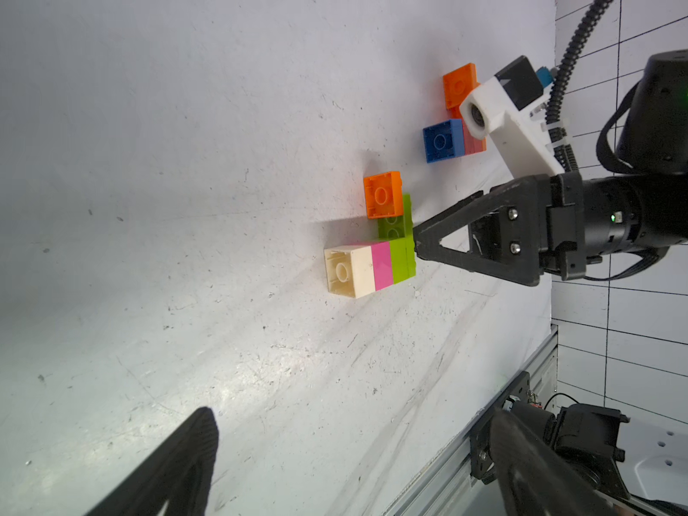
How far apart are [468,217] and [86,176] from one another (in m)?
0.212

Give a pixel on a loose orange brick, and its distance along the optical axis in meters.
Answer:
(459, 87), 0.295 meters

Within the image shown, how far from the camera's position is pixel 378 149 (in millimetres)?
246

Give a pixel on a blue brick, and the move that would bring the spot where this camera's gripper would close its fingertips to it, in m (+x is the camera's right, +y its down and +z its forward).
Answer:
(443, 140), offset (0.095, -0.160, 0.188)

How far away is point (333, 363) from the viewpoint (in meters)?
0.227

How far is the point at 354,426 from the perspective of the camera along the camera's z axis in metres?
0.245

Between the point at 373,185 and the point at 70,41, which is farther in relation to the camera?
the point at 373,185

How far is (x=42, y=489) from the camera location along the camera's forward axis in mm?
128

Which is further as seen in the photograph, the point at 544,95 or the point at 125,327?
the point at 544,95

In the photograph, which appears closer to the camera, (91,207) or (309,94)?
(91,207)

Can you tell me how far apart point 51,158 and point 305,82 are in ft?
0.461

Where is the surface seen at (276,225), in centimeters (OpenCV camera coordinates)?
(-4.3, -2.0, 19.0)

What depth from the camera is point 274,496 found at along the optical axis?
0.654 feet

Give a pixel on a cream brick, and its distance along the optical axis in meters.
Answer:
(350, 270), 0.195 meters

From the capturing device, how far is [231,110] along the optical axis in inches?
6.64

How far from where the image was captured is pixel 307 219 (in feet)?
0.672

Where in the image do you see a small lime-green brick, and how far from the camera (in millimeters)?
(402,263), 222 millimeters

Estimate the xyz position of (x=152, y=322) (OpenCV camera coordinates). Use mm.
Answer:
(-95, 30, 149)

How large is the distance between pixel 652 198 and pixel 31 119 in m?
0.345

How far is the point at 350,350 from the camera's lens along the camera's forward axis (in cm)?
23.8

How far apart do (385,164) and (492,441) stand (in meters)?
0.209
